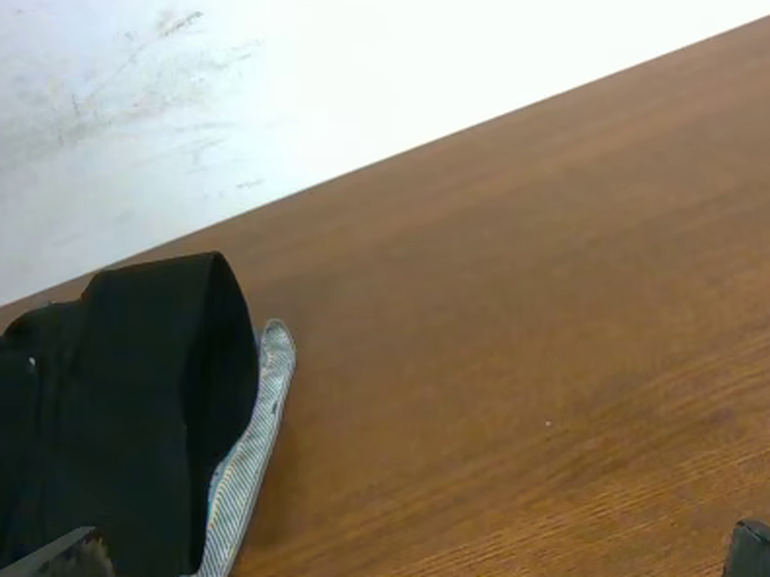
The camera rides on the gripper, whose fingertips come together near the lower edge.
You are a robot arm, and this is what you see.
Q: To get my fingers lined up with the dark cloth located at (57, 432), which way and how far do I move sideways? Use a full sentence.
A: Seen from the wrist camera, the dark cloth located at (57, 432) is offset from the fingertips by 16.3cm to the left.
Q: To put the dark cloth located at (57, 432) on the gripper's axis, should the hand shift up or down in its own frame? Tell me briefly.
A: The gripper should go down.
